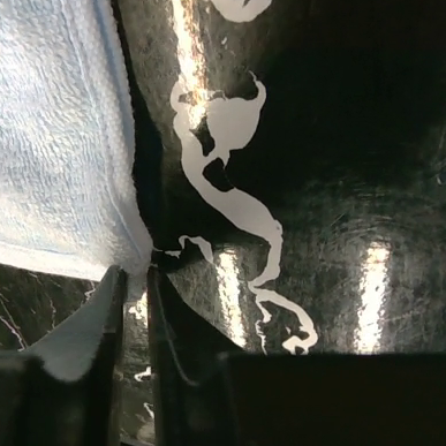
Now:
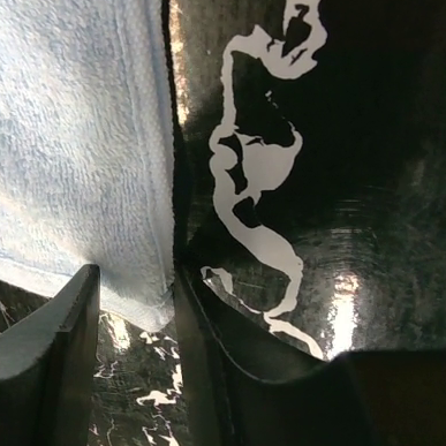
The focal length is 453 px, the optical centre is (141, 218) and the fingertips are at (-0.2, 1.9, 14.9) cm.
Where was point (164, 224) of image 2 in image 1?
[123, 192]
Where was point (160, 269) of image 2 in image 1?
[127, 240]
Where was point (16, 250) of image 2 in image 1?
out of view
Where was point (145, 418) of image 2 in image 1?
[145, 394]
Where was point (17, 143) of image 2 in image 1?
out of view
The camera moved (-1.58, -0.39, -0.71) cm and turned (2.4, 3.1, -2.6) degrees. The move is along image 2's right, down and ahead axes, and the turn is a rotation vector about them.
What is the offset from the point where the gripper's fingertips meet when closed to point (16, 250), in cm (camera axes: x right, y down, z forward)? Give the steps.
Same point in image 1: out of view, so can't triangulate
Estimated depth ≈ 17.2 cm
Right of the camera = (x − centre x) × depth ÷ focal length = (16 − 141) × 17.2 ÷ 453 = -4.7 cm
Down from the camera = (y − centre y) × depth ÷ focal length = (250 − 218) × 17.2 ÷ 453 = 1.2 cm
Offset = (right, down, depth) − fingertips = (-4.7, 1.2, 17.2) − (-0.2, 1.9, 14.9) = (-4.5, -0.7, 2.3) cm
Would closing now pinch that exact spot? no
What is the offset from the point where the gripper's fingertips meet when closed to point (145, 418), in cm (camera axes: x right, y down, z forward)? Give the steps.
Same point in image 1: (145, 394)
Lens distortion: small
Corrected for the turn = (145, 394) rotated by (-2.4, -3.1, 2.6) degrees = (112, 416)
Disparity in x = 112 − 145 = -33 px
Pixels from centre = 112 − 141 = -29 px
Depth = (focal length × move right − pixels from centre × move ahead) ÷ disparity = (453 × (-1.58) − (-29) × (-0.71)) ÷ (-33) = (-715.74 − 20.59) ÷ (-33) = -736.33 ÷ (-33) = 22.3 cm
Right of the camera ≈ 0.2 cm
Down from the camera ≈ 10.0 cm
Offset = (right, down, depth) − fingertips = (0.2, 10.0, 22.3) − (-0.2, 1.9, 14.9) = (0.4, 8.1, 7.4) cm
Would closing now pinch that exact spot? no
